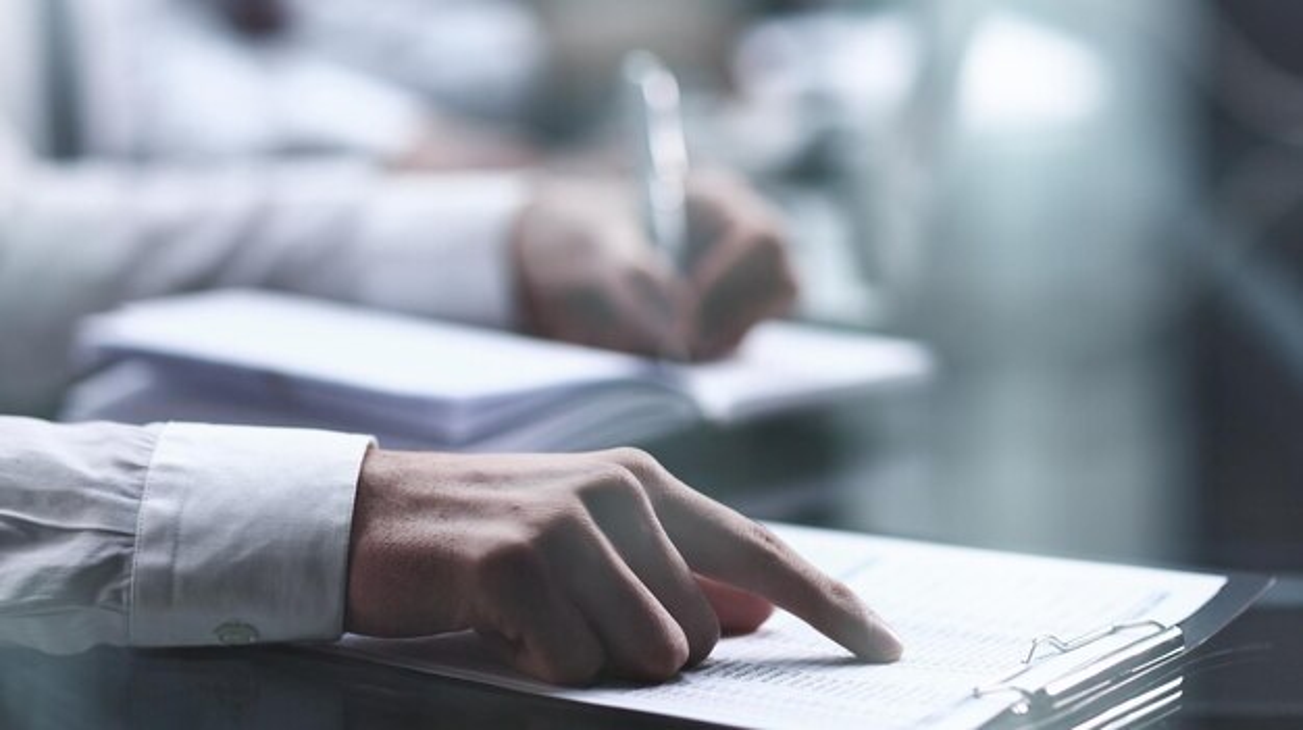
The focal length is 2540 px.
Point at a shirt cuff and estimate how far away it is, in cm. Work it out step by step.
Location: (244, 535)
Opposite edges: (138, 645), (342, 435)
Size in the image = √((342 - 138)² + (645 - 435)²) = 293 px
Actual size ≈ 9.2 cm
Depth = focal length · actual size / size in the image = 2540 · 9.2 / 293 = 79.8 cm
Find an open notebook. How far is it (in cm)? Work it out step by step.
Location: (446, 373)
Opposite edges: (84, 360), (921, 379)
Size in the image = √((921 - 84)² + (379 - 360)²) = 837 px
Actual size ≈ 34.3 cm
Depth = focal length · actual size / size in the image = 2540 · 34.3 / 837 = 104.1 cm
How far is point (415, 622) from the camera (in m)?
0.781
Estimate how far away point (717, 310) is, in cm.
122.6
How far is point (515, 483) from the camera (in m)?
0.787
